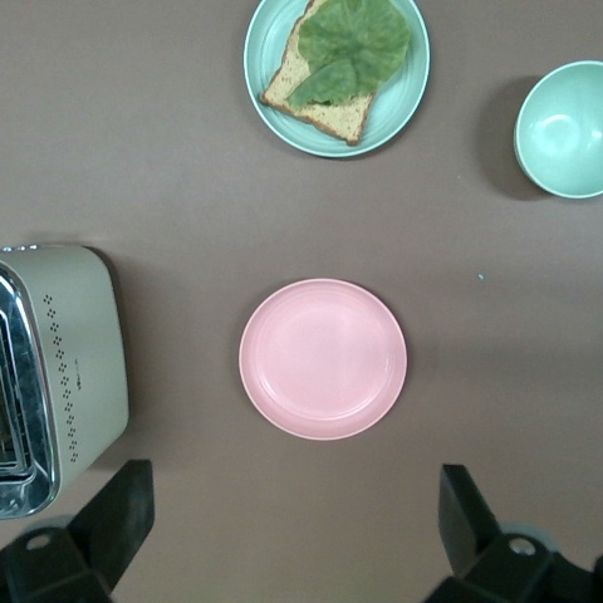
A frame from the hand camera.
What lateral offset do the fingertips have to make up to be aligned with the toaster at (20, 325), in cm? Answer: Left: 25.9 centimetres.
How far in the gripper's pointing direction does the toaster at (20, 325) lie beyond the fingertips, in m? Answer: Around 0.261 metres.
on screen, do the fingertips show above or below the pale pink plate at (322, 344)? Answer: Below.
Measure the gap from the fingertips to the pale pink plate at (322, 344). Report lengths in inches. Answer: Around 16.9 inches.
